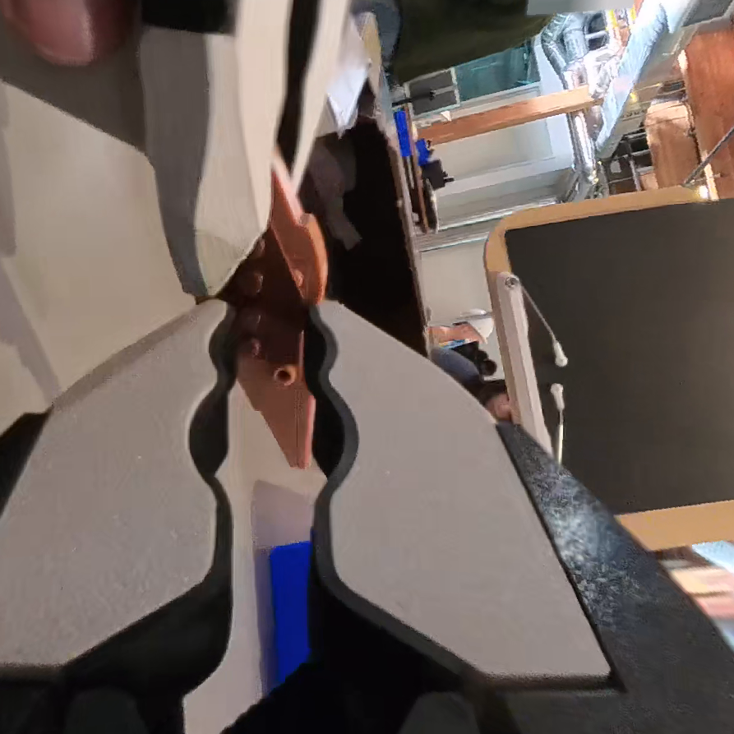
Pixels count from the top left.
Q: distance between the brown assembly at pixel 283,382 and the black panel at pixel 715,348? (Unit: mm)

646 millimeters

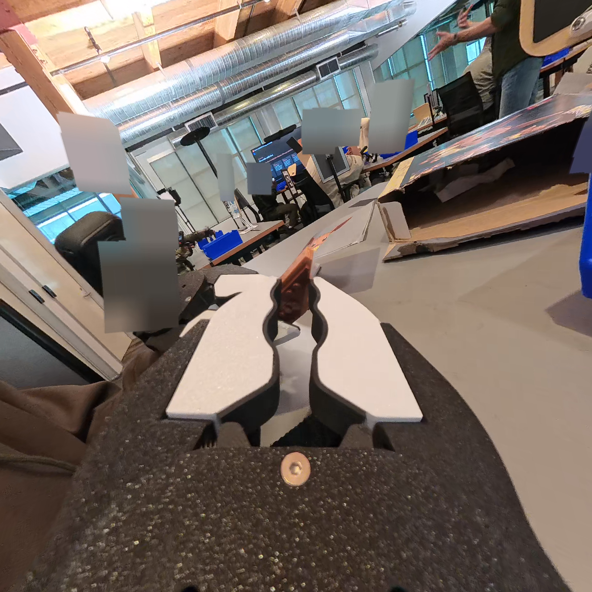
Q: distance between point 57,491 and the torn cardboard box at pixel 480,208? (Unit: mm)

580 millimeters

